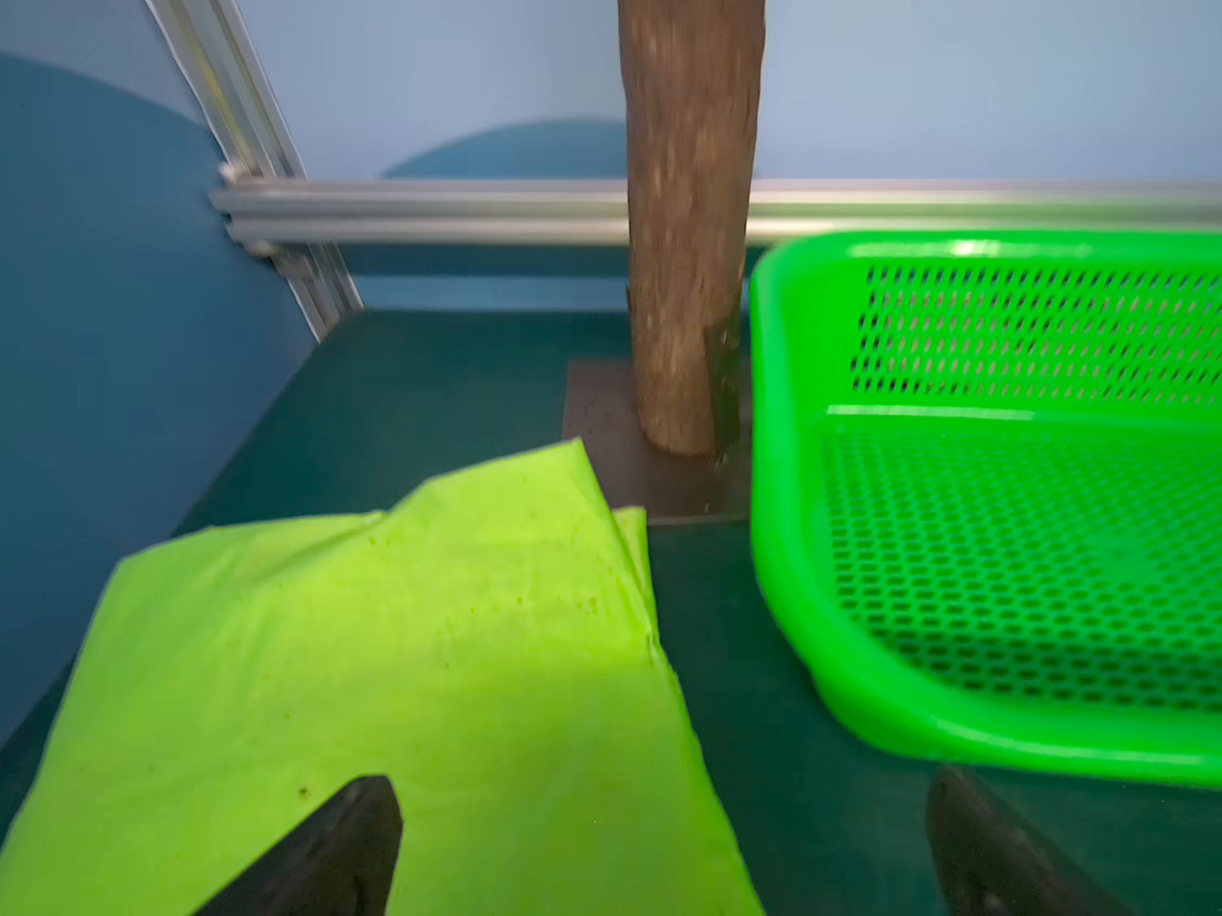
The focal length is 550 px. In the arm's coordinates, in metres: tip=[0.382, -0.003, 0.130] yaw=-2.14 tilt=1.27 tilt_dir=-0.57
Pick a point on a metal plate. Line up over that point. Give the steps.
Metal plate: at (621, 447)
Where the gripper would land: (673, 875)
Error right in the picture ≈ -0.028 m
Error up in the picture ≈ 0.186 m
Picture right, in the arm's axes = (cos(yaw), sin(yaw)) = (cos(-2.14), sin(-2.14)) = (-0.539, -0.842)
Picture up, in the arm's axes = (-sin(yaw), cos(yaw)) = (0.842, -0.539)
Move = error right * picture right + error up * picture up = -0.028 * (-0.539, -0.842) + 0.186 * (0.842, -0.539) = (0.172, -0.077) m
Target = tip + move = (0.382, -0.003) + (0.172, -0.077) = (0.554, -0.080) m
Length of the move = sqrt(0.172^2 + (-0.077)^2) = 0.188 m
Already lined up (within 0.02 m)? 0.188 >= 0.02, so no
